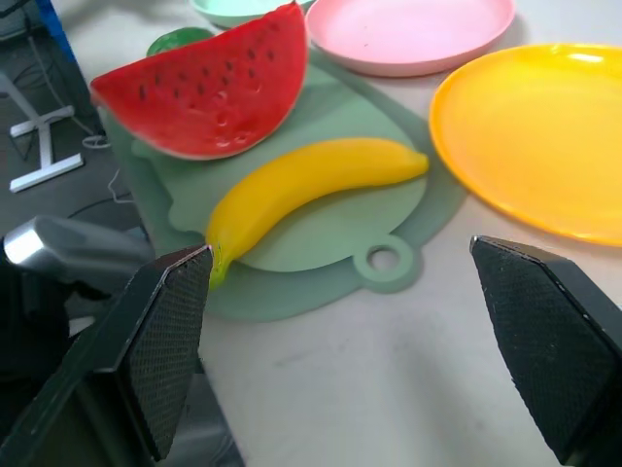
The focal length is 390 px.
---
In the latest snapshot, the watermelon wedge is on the left.
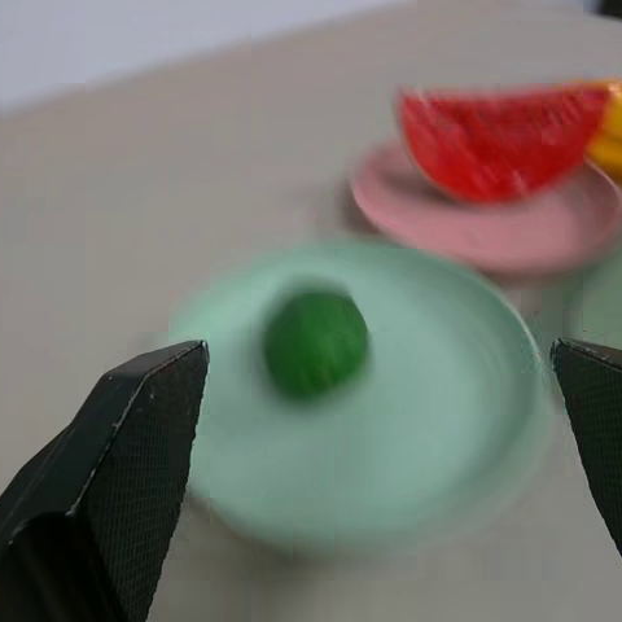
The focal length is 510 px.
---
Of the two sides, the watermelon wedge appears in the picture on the right.
